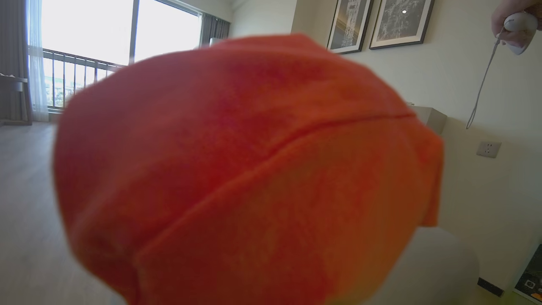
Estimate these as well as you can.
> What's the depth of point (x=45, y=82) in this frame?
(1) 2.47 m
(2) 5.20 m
(1)
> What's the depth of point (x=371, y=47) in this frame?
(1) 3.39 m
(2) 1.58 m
(2)
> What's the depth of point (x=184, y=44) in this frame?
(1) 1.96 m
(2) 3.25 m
(2)
